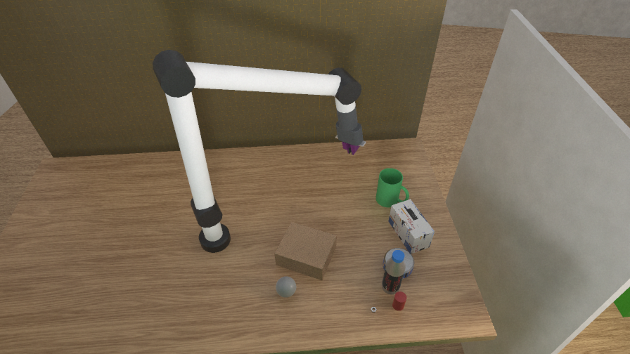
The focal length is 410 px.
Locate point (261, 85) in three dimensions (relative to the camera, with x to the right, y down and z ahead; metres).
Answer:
(-0.119, -0.205, 0.926)

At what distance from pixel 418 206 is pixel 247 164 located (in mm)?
606

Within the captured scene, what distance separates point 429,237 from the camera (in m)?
1.185

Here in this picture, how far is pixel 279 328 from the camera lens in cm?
106.0

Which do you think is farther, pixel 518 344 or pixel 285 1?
pixel 518 344

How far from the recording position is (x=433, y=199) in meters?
1.360

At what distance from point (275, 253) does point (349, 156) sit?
1.690 feet

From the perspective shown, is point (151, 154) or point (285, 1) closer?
point (285, 1)

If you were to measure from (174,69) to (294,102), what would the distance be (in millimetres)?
724

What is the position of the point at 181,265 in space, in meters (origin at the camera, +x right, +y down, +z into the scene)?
(-0.382, 0.255, 1.189)

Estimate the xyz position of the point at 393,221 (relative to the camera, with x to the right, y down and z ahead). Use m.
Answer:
(0.238, 0.136, 1.260)

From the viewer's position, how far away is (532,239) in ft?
3.938

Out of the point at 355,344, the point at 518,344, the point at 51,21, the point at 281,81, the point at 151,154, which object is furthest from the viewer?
the point at 151,154

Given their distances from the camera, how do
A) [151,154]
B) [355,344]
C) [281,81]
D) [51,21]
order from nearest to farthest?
[281,81], [355,344], [51,21], [151,154]

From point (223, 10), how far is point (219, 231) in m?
0.654

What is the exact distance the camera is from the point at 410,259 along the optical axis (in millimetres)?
1159

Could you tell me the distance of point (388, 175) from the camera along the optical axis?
1.329 meters

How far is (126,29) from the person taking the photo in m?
1.255

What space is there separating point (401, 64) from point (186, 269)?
37.58 inches

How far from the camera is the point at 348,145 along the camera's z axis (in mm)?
1245

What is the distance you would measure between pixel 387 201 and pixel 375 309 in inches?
14.15

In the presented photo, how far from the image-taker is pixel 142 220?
1305 mm

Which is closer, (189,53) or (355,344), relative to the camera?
(355,344)
